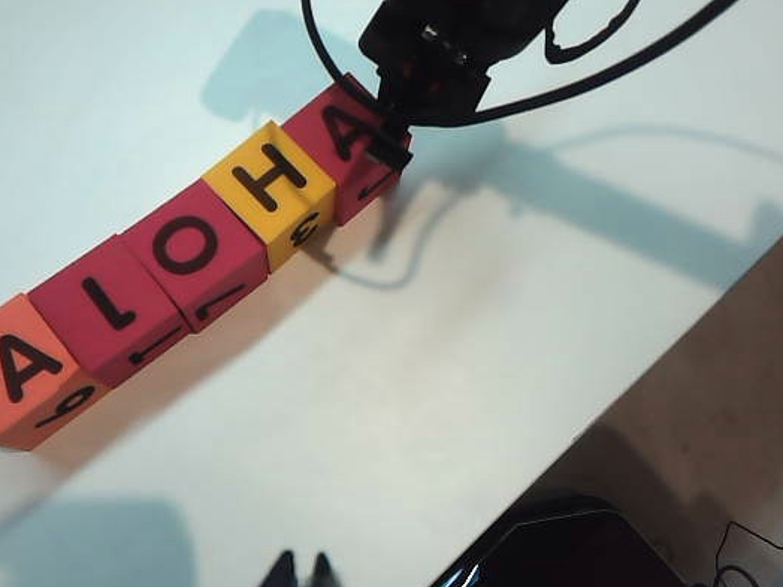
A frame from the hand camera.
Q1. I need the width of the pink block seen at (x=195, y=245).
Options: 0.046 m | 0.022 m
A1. 0.046 m

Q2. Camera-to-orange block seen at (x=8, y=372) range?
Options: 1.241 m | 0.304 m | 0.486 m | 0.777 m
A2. 0.304 m

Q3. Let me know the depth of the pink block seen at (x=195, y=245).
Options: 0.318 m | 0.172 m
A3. 0.318 m

